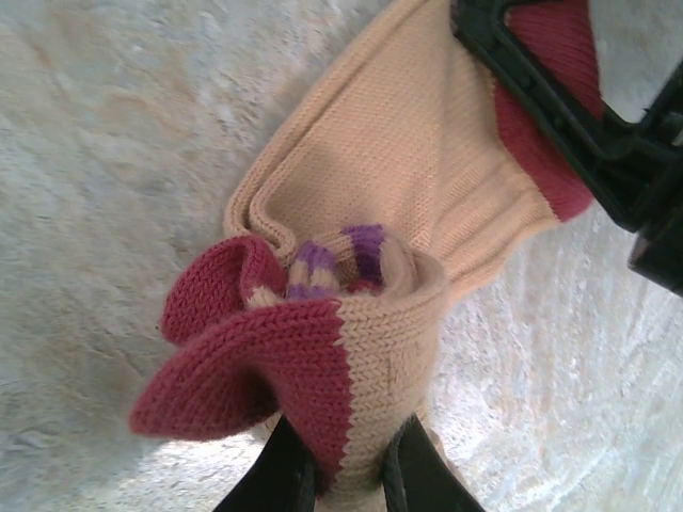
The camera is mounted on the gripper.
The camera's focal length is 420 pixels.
Q1. What is the Euclidean distance between the point at (40, 252) and the peach sock at (395, 148)? Answer in cm.
A1. 9.0 cm

Q2. How far is the point at (362, 243) away from the point at (385, 197)? Answer in cm.
A2. 2.6 cm

Q3. Can you tell if the peach sock at (395, 148) is more than 20 cm away from the camera? (Y/N)
A3. N

Q4. What's the z-distance of the point at (417, 106) from the camera? Answer in cm.
A4. 12.0 cm

Q5. Which is farther out, the point at (40, 252) or the point at (438, 383)?
A5. the point at (438, 383)

Q6. Seen from the camera, which is farther off, the point at (385, 197) or the point at (362, 243)?
A6. the point at (385, 197)

Q7. What's the z-distance of the point at (241, 97) from the camera? Answer in cm.
A7. 10.2 cm

Q8. If I'm looking through this camera, how far away is the point at (408, 47)? Answer in cm.
A8. 11.8 cm

